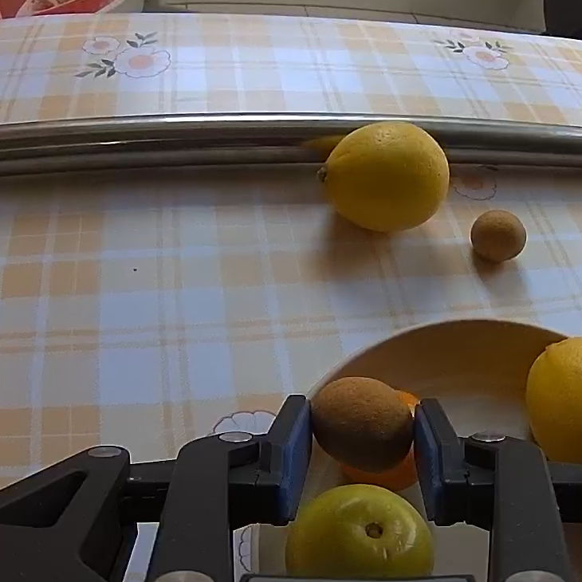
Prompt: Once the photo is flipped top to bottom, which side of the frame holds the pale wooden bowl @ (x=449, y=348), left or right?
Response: Right.

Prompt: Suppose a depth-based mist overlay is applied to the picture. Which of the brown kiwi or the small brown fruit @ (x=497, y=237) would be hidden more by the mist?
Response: The small brown fruit.

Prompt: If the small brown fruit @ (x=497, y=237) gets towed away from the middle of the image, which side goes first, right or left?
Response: Right.

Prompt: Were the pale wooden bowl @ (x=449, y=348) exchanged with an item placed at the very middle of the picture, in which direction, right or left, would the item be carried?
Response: Right.

